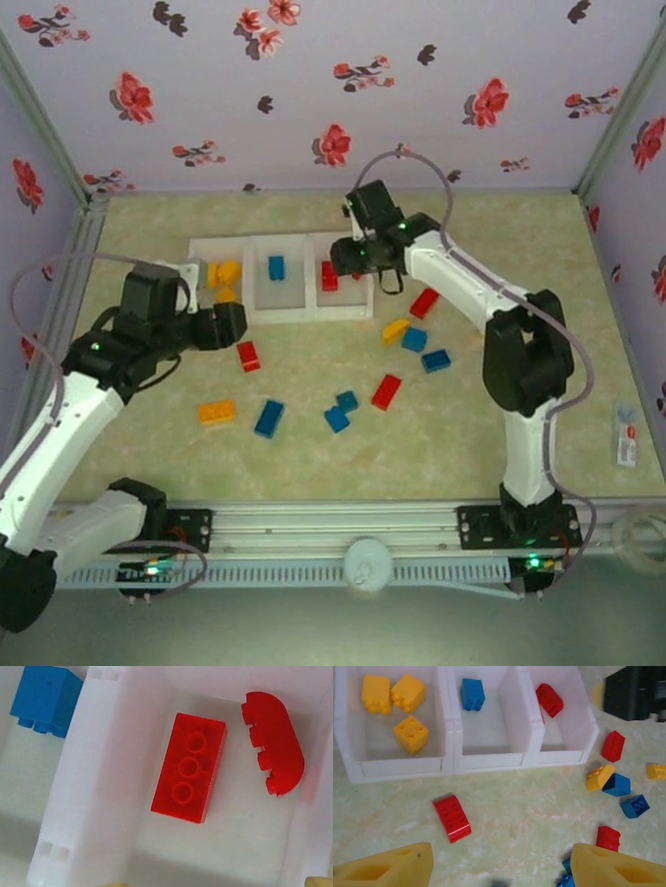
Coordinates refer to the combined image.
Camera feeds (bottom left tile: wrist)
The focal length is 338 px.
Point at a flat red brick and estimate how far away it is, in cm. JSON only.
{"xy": [189, 768], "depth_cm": 21.0}
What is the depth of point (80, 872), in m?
0.164
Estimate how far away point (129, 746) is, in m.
0.187
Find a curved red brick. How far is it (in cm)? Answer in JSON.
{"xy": [274, 742], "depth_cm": 19.4}
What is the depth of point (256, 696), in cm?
20.0
